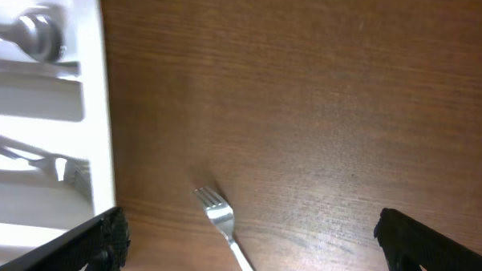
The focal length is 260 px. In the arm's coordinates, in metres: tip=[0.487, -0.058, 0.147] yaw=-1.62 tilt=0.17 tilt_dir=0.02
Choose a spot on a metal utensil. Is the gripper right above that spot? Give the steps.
Metal utensil: at (34, 33)
Going straight down, the gripper lands at: (255, 121)
Error right in the picture ≈ -0.193 m
Error up in the picture ≈ 0.079 m
Picture right, in the arm's axes = (cos(yaw), sin(yaw)) = (cos(-1.62), sin(-1.62)) = (-0.049, -0.999)
Picture up, in the arm's axes = (-sin(yaw), cos(yaw)) = (0.999, -0.049)
Move = error right × picture right + error up × picture up = -0.193 × (-0.049, -0.999) + 0.079 × (0.999, -0.049) = (0.088, 0.189) m
Target = tip + move = (0.487, -0.058) + (0.088, 0.189) = (0.575, 0.131) m
Distance to move = √(0.088² + 0.189²) = 0.208 m
Lined up (within 0.02 m)? 0.208 ≥ 0.02, so no
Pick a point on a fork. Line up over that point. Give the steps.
Fork: at (216, 206)
Going straight down, the gripper lands at: (255, 121)
Error right in the picture ≈ -0.040 m
Error up in the picture ≈ -0.091 m
Picture right, in the arm's axes = (cos(yaw), sin(yaw)) = (cos(-1.62), sin(-1.62)) = (-0.049, -0.999)
Picture up, in the arm's axes = (-sin(yaw), cos(yaw)) = (0.999, -0.049)
Move = error right × picture right + error up × picture up = -0.040 × (-0.049, -0.999) + (-0.091) × (0.999, -0.049) = (-0.089, 0.044) m
Target = tip + move = (0.487, -0.058) + (-0.089, 0.044) = (0.398, -0.014) m
Distance to move = √((-0.089)² + 0.044²) = 0.099 m
Lined up before the move (within 0.02 m)? 0.099 ≥ 0.02, so no
